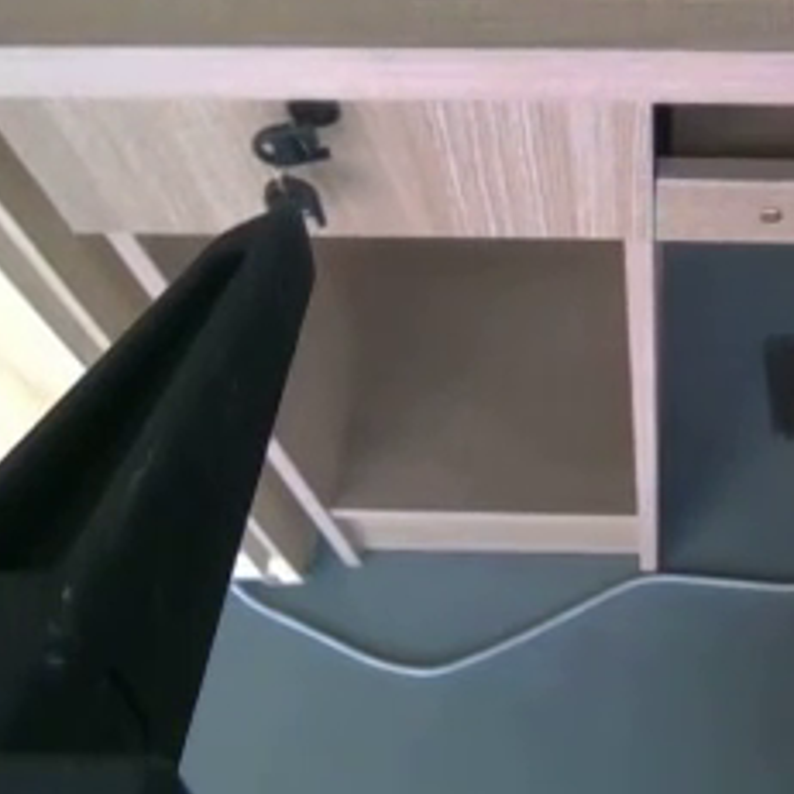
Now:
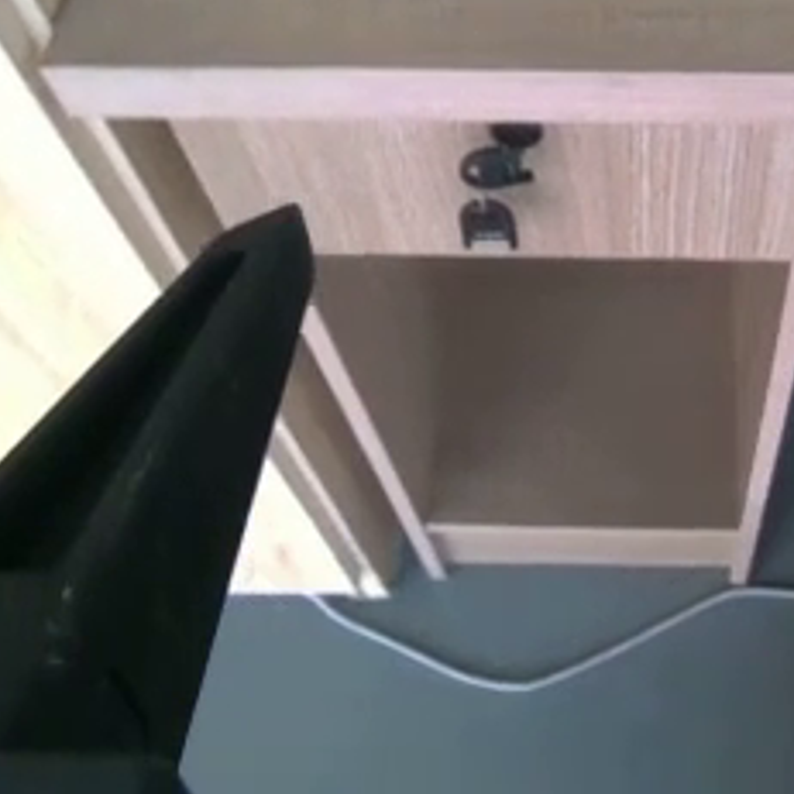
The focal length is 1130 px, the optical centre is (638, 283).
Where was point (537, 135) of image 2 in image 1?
[335, 113]
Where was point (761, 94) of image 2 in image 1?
[532, 70]
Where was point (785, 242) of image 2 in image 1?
[602, 220]
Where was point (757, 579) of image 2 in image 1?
[668, 565]
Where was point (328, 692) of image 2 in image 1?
[238, 676]
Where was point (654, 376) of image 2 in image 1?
[563, 363]
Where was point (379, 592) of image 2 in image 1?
[291, 578]
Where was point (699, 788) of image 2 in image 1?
[601, 771]
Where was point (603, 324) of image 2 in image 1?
[515, 313]
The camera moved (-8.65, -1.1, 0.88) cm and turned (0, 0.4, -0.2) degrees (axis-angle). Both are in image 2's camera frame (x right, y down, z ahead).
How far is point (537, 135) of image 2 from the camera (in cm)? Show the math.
Same point in image 1: (335, 113)
Lens distortion: small
With the camera's turn undone = (335, 113) rotated by (0, -0.4, 0.2) degrees = (327, 112)
Disparity in x = 327 - 537 = -210 px
Pixels from centre = 327 - 638 = -311 px
Depth = (focal length * move right - pixels from centre * move ahead) / disparity = (1130 * (-8.65) - (-311) * 0.88) / (-210) = (-9774.5 - (-273.68)) / (-210) = -9500.82 / (-210) = 45.2 cm
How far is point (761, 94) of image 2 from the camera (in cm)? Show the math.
Same point in image 1: (532, 70)
Lens distortion: small
With the camera's turn undone = (532, 70) rotated by (0, -0.4, 0.2) degrees = (525, 69)
Disparity in x = 525 - 761 = -236 px
Pixels from centre = 525 - 638 = -113 px
Depth = (focal length * move right - pixels from centre * move ahead) / disparity = (1130 * (-8.65) - (-113) * 0.88) / (-236) = (-9774.5 - (-99.44)) / (-236) = -9675.06 / (-236) = 41.0 cm
